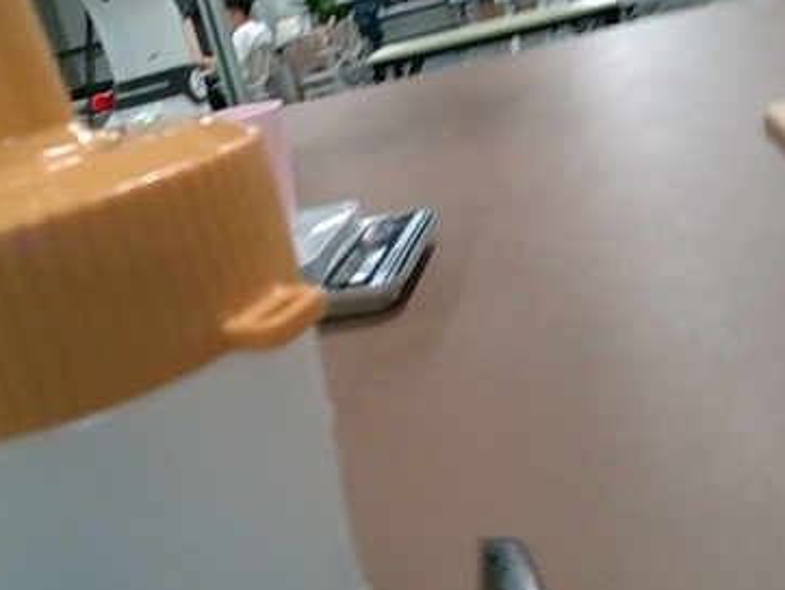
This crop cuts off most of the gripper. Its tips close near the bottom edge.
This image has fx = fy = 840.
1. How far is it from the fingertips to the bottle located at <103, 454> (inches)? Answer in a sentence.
It measures 3.9 in.
